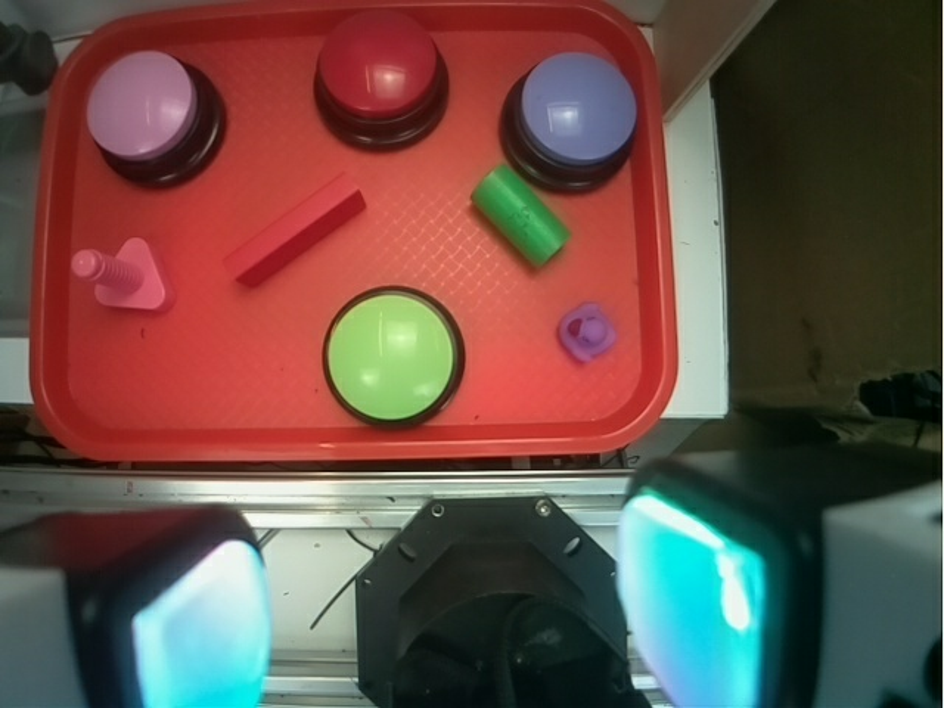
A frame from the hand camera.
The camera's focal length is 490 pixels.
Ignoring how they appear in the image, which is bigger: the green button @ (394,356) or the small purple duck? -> the green button
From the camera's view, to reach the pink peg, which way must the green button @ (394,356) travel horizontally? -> left
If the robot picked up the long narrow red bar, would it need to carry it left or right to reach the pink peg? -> left
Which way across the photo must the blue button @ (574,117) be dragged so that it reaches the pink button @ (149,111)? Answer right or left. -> left
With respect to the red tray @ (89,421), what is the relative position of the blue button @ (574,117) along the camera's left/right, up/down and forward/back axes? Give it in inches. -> 11.9 inches right, 7.1 inches up, 0.5 inches back
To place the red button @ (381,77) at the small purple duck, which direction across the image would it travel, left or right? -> right
